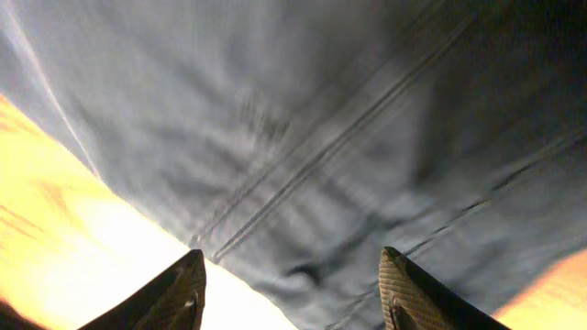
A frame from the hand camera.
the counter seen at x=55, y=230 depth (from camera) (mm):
199
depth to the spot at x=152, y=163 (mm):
157
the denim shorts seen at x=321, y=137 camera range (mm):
130
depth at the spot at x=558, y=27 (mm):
96
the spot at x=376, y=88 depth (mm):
117
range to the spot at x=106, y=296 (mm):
216
